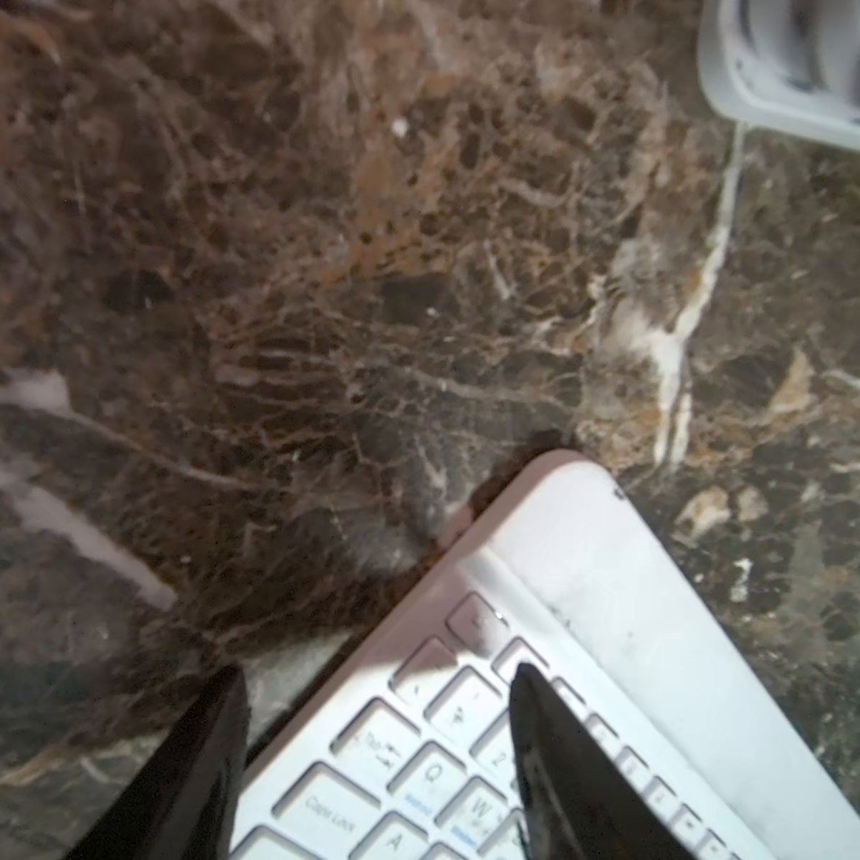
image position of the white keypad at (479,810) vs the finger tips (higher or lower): Lower
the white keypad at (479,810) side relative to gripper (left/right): Right
